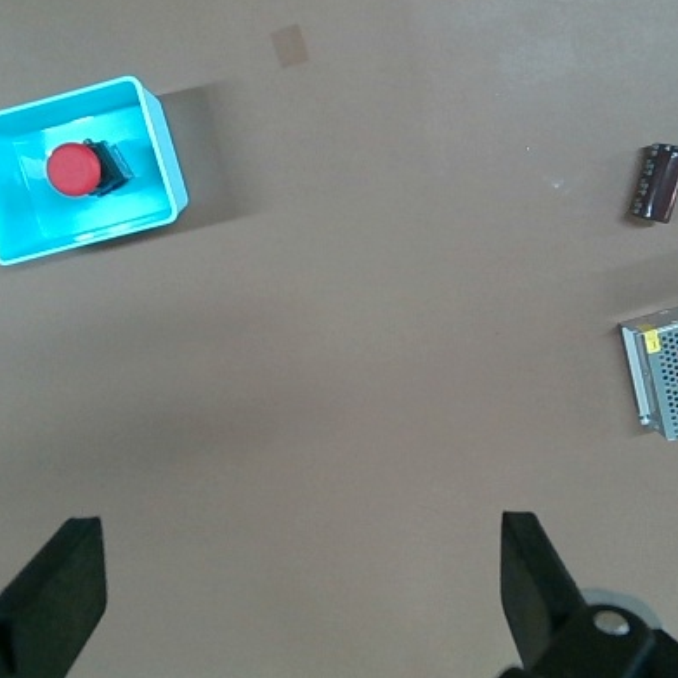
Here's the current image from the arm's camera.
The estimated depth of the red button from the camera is 18.8 inches.
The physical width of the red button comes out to 1.5 inches.
